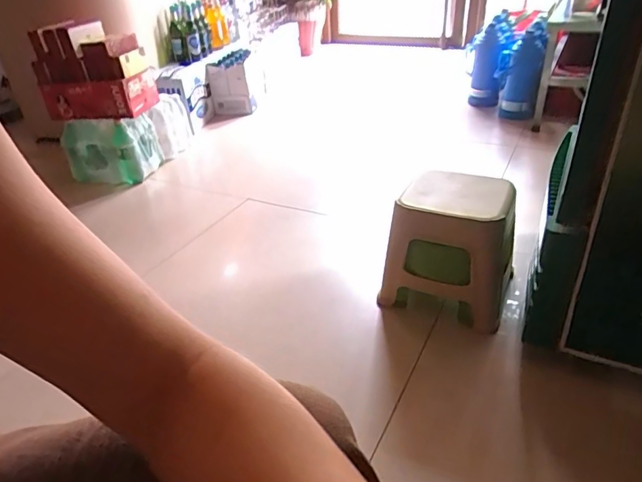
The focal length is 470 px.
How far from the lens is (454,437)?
3.441ft

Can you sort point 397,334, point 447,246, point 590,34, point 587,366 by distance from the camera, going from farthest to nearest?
point 590,34
point 397,334
point 447,246
point 587,366

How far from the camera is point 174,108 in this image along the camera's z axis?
2.248 m

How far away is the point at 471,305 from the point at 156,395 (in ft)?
2.897

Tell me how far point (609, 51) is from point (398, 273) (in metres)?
0.596

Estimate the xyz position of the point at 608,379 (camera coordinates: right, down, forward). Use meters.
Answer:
(0.529, 0.255, 0.858)

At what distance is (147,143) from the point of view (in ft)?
6.809

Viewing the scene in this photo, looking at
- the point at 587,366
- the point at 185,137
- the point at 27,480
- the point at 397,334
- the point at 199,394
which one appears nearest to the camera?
the point at 199,394

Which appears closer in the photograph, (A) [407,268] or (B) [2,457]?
(B) [2,457]

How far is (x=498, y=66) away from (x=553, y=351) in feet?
5.497

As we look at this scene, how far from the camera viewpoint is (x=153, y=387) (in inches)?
9.40

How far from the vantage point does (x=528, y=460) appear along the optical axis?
3.095ft

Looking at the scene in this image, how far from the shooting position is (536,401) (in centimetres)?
94.4

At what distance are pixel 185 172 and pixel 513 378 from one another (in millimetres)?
1805

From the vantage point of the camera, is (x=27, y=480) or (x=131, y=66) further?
(x=131, y=66)

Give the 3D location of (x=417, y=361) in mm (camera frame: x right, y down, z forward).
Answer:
(231, 290, 1120)

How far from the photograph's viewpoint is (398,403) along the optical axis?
1.141 meters

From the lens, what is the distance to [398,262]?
43.53 inches

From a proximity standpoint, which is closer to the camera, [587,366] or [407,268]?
[587,366]

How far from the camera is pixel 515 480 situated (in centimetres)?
95.1

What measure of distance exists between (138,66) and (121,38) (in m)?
0.122

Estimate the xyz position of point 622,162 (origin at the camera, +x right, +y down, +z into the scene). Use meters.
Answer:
(0.488, -0.126, 0.754)

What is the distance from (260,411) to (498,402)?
897 mm
